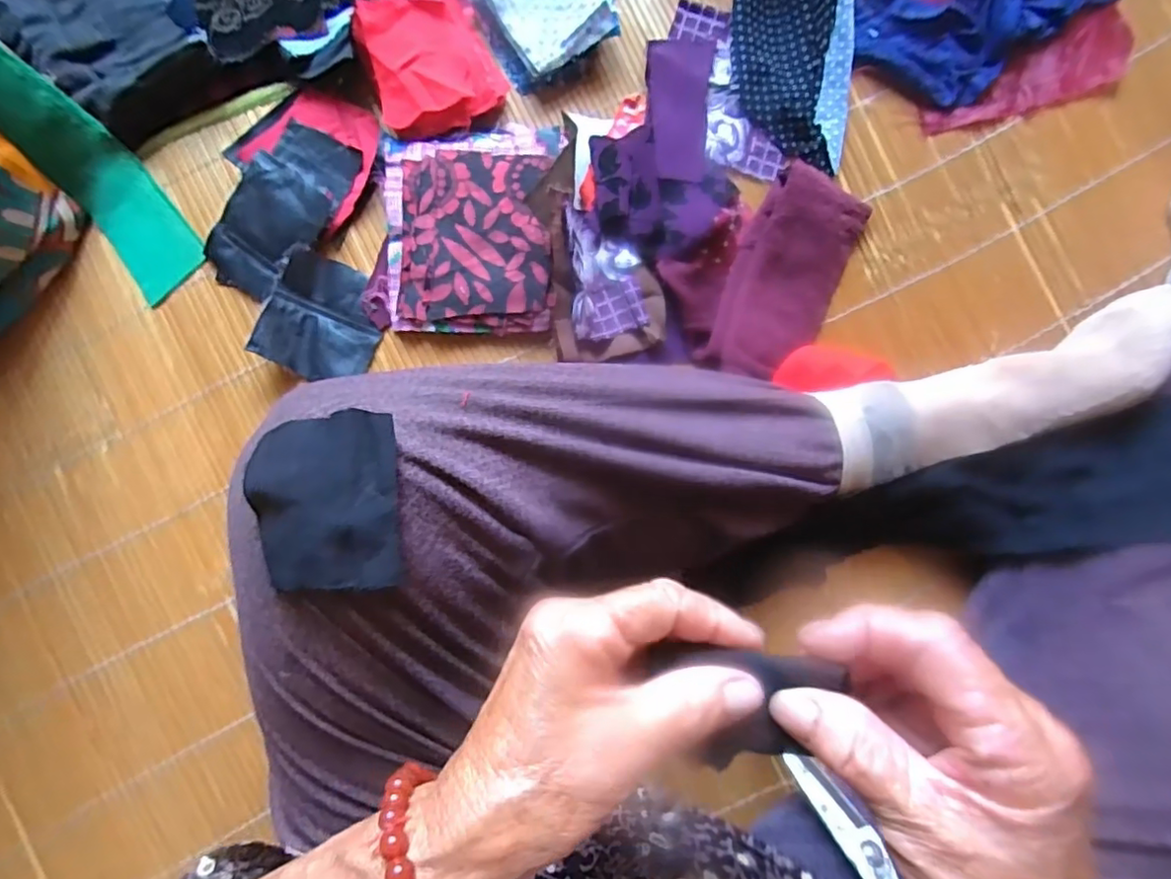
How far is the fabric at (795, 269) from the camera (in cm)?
39.2
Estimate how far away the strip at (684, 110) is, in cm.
39.3
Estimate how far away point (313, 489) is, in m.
0.217
